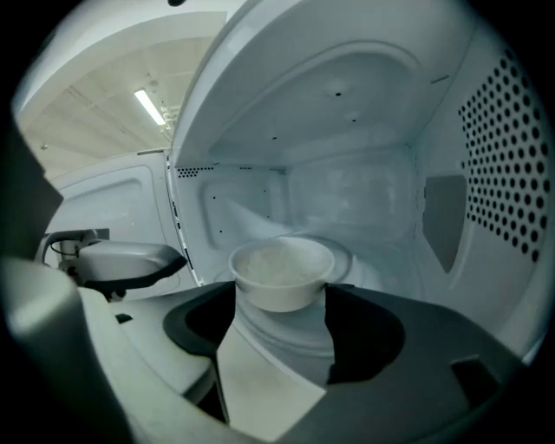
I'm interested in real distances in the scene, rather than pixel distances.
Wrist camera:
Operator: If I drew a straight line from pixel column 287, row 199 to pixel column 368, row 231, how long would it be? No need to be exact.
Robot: about 21 centimetres
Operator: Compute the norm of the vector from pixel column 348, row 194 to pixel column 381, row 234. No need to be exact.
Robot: about 10 centimetres
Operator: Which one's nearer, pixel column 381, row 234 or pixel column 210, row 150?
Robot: pixel column 210, row 150
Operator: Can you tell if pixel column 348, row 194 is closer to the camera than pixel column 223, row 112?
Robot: no
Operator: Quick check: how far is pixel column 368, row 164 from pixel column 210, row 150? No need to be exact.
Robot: about 26 centimetres
